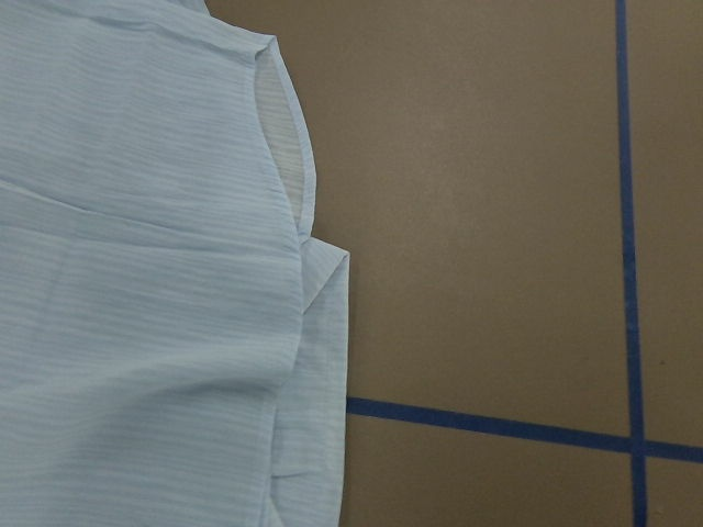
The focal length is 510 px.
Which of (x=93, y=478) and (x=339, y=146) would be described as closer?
(x=93, y=478)

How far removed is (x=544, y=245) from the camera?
0.359 meters

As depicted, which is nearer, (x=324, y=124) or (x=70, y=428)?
(x=70, y=428)

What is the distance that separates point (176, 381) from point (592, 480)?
0.846 ft

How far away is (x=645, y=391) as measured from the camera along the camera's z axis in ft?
1.102

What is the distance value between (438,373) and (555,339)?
85mm

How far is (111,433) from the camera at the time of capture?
0.879 ft

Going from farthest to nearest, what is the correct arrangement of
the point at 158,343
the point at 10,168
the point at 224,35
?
1. the point at 224,35
2. the point at 10,168
3. the point at 158,343

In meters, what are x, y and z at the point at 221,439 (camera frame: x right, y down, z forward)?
(-0.073, 0.099, 0.283)

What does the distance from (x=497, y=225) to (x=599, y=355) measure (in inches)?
4.32

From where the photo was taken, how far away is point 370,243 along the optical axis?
13.37 inches

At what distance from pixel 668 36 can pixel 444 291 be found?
322mm

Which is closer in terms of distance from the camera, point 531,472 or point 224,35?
point 531,472

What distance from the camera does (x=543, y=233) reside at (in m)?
0.361

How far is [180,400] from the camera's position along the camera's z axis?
0.285m

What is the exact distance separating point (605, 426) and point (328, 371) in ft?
0.596

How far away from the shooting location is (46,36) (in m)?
0.350

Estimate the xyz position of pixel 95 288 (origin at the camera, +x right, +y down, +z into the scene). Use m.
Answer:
(-0.152, 0.016, 0.300)

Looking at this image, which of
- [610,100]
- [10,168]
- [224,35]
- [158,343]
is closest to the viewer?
[158,343]

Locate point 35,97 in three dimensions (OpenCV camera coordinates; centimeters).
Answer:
(-21.0, -10.9, 33.4)

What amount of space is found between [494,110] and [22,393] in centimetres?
36.1

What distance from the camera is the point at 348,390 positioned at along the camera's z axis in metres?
0.306

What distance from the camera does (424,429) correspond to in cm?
30.5
